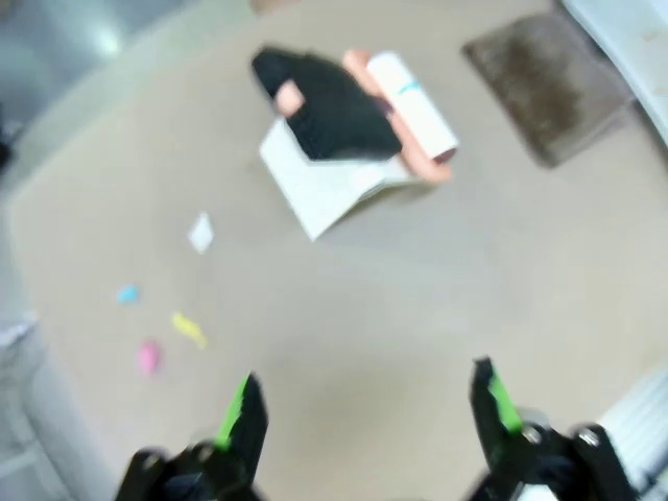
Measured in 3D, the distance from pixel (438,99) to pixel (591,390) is 34.7cm.
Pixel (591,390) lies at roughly 32.0cm from the camera.
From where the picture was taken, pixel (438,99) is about 35.0cm away.
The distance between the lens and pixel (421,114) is 29.0cm.
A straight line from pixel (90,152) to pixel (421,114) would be 35.6cm long.
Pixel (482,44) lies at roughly 34.4cm from the camera.
